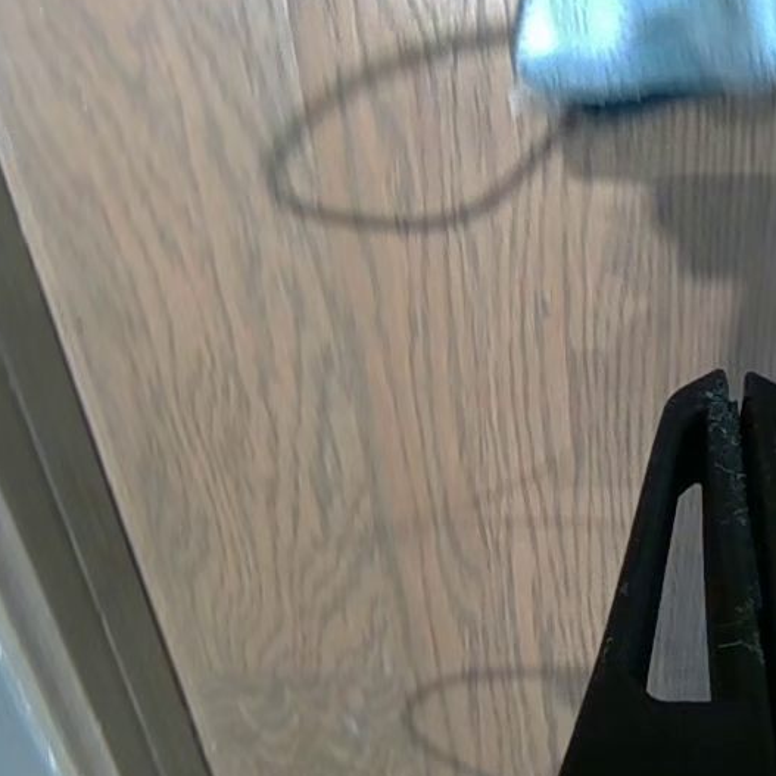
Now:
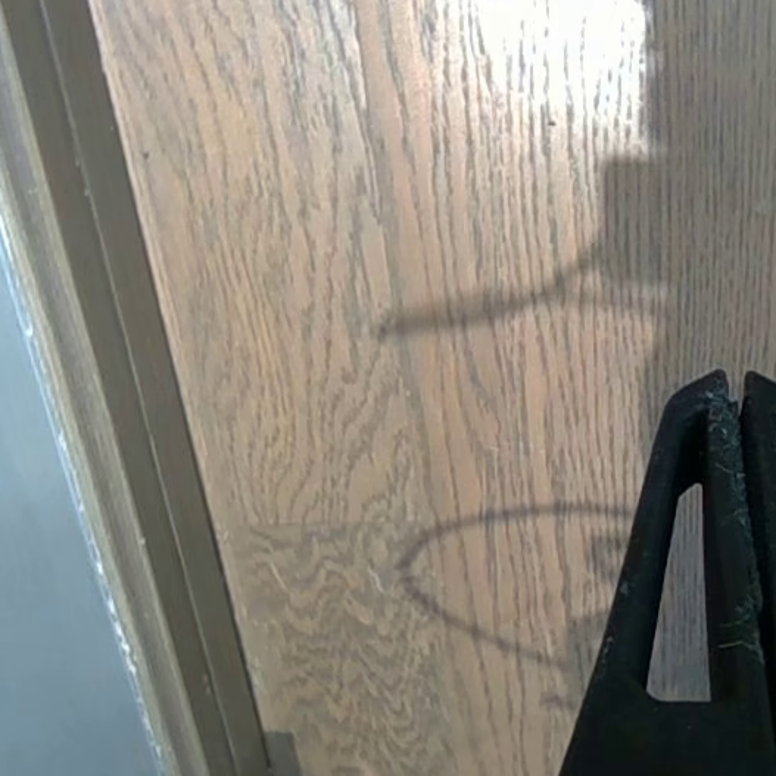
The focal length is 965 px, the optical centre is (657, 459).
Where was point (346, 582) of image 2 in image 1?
[321, 724]
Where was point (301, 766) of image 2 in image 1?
out of view
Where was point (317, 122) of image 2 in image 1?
[275, 291]
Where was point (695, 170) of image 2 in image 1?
[708, 361]
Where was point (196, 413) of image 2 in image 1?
[152, 571]
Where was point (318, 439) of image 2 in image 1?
[287, 599]
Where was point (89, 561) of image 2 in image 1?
[40, 760]
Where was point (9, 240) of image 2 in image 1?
out of view
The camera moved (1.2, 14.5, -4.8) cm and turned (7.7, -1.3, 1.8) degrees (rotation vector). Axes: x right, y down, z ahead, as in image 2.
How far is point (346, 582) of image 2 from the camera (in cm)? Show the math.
In image 1: (321, 724)
Lens distortion: small
Corrected for the turn = (321, 724) rotated by (-7.7, 1.3, -1.8) degrees = (341, 878)
Shift in y = 878 - 582 = 296 px
Pixels from centre = 878 - 459 = 419 px
Depth = (focal length · move down - pixels from centre · move ahead) / shift = (965 · 14.5 - 419 · (-4.8)) / 296 = (13992.5 - (-2011.2)) / 296 = 16003.7 / 296 = 54.1 cm
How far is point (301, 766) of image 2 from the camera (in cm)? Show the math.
In image 1: out of view, so can't triangulate
Depth by eye ≈ 59.8 cm
